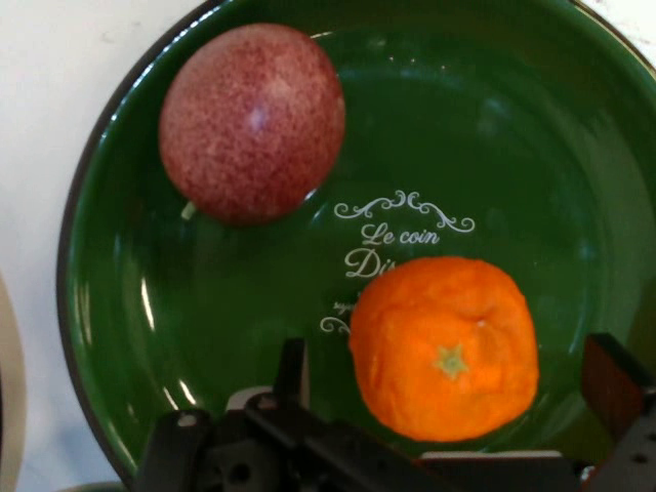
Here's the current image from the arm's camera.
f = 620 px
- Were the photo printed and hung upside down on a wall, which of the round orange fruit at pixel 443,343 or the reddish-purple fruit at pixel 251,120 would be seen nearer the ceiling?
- The round orange fruit
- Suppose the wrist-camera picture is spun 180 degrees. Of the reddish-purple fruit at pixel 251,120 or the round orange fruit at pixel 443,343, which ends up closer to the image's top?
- The round orange fruit
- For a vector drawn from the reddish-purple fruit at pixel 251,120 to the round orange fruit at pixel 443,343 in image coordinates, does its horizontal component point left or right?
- Right
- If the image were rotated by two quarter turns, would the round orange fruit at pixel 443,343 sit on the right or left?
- Left
